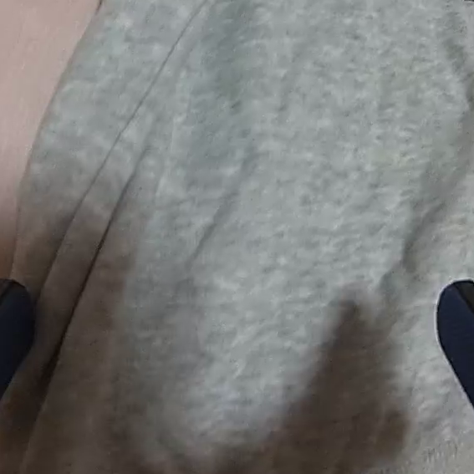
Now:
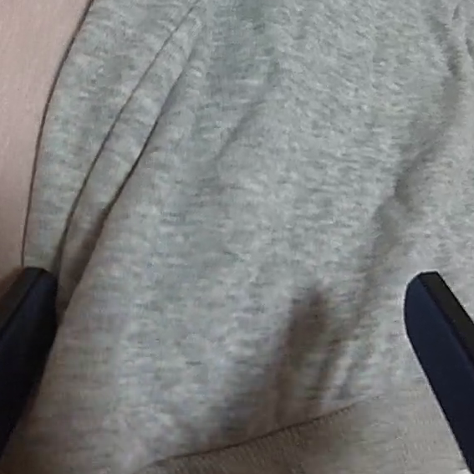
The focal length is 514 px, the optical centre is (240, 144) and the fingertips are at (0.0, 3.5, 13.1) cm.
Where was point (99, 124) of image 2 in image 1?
[50, 236]
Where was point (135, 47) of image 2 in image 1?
[85, 148]
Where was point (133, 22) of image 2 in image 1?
[82, 121]
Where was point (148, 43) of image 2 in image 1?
[97, 143]
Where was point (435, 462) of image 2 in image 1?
out of view
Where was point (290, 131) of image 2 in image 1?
[273, 217]
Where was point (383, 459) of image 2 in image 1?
out of view
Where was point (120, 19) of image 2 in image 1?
[69, 120]
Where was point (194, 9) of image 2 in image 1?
[144, 102]
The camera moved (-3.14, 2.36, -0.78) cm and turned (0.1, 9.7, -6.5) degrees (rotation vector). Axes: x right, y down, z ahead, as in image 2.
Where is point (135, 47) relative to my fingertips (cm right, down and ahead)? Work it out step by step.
In image 1: (85, 148)
Lens distortion: small
Corrected for the turn = (85, 148) rotated by (-0.1, -9.7, 6.5) degrees = (-15, 125)
Disparity in x = -15 - 135 = -150 px
Pixels from centre = -15 - 240 = -255 px
Depth = (focal length × move right - pixels from centre × move ahead) / disparity = (514 × (-3.14) - (-255) × (-0.78)) / (-150) = (-1613.96 - 198.9) / (-150) = -1812.86 / (-150) = 12.1 cm
Right of the camera = (x - centre x) × depth / focal length = (135 - 240) × 12.1 / 514 = -2.5 cm
Down from the camera = (y - centre y) × depth / focal length = (47 - 144) × 12.1 / 514 = -2.3 cm
Offset = (right, down, depth) - fingertips = (-2.5, -2.3, 12.1) - (0.0, 3.5, 13.1) = (-2.5, -5.8, -1.0) cm
Between the fingers? no
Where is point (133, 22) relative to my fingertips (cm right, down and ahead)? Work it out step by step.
In image 1: (82, 121)
Lens distortion: small
Corrected for the turn = (82, 121) rotated by (-0.1, -9.7, 6.5) degrees = (-15, 96)
Disparity in x = -15 - 133 = -148 px
Pixels from centre = -15 - 240 = -255 px
Depth = (focal length × move right - pixels from centre × move ahead) / disparity = (514 × (-3.14) - (-255) × (-0.78)) / (-148) = (-1613.96 - 198.9) / (-148) = -1812.86 / (-148) = 12.2 cm
Right of the camera = (x - centre x) × depth / focal length = (133 - 240) × 12.2 / 514 = -2.5 cm
Down from the camera = (y - centre y) × depth / focal length = (22 - 144) × 12.2 / 514 = -2.9 cm
Offset = (right, down, depth) - fingertips = (-2.5, -2.9, 12.2) - (0.0, 3.5, 13.1) = (-2.5, -6.4, -0.9) cm
Between the fingers? no
